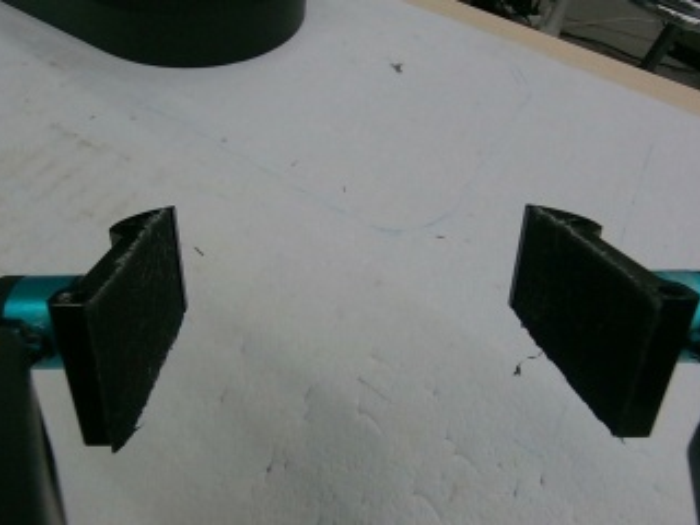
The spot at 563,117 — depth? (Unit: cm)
Maybe 28.2 cm.
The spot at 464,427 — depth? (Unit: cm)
Maybe 16.3 cm.
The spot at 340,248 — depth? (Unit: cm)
Maybe 20.2 cm.
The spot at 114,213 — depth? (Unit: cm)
Maybe 19.6 cm.
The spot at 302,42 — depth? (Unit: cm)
Maybe 29.6 cm.
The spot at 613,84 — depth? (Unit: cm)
Maybe 31.1 cm.
